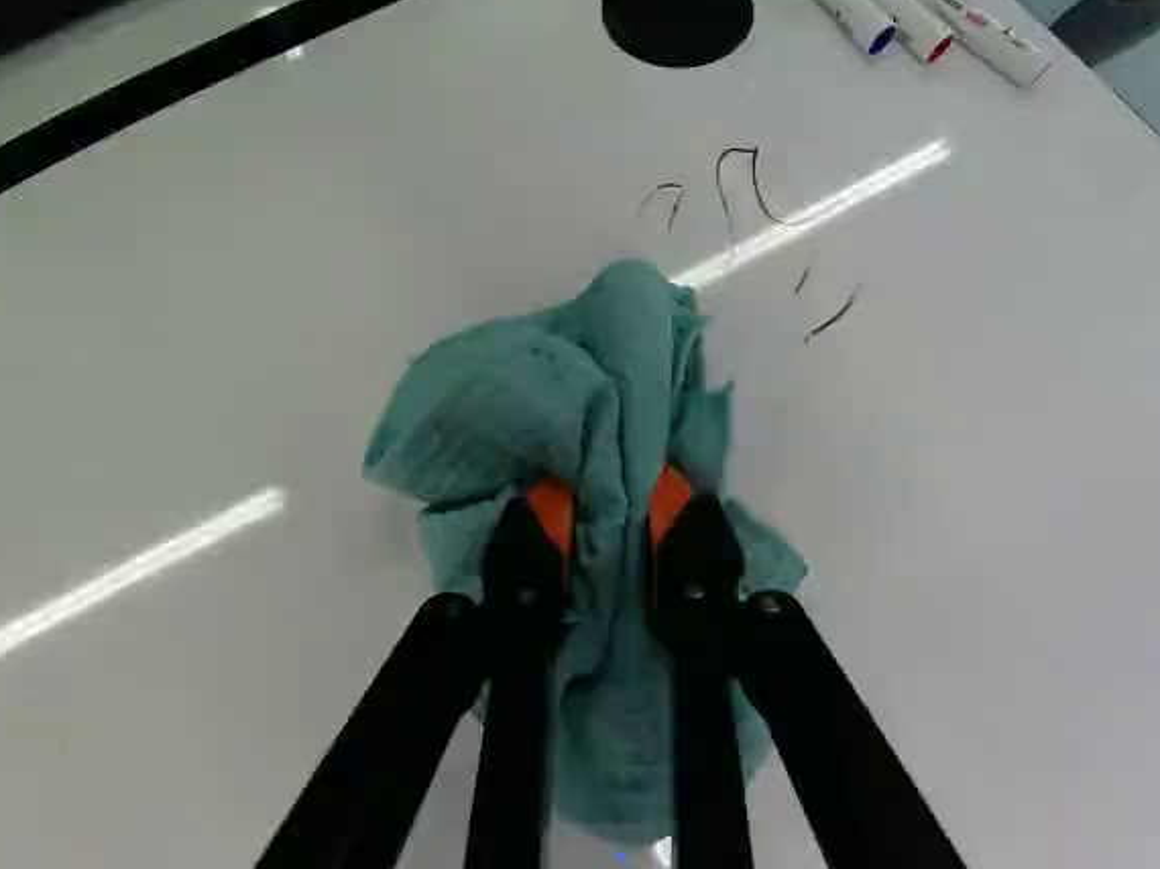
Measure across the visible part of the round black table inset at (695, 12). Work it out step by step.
Physical span ≈ 9.2 cm
Endpoints: (601, 12), (754, 12)
Span in pixels = 754 - 601 = 153 px
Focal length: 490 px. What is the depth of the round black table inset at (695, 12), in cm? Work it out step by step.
Distance = focal length · physical span / span in pixels = 490 · 9.2 / 153 = 29.5 cm
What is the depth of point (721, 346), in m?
0.235
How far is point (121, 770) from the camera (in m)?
0.187
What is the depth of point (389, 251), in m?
0.250
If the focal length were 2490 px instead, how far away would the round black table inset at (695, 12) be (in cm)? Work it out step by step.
Distance = focal length · physical span / span in pixels = 2490 · 9.2 / 153 = 149.7 cm
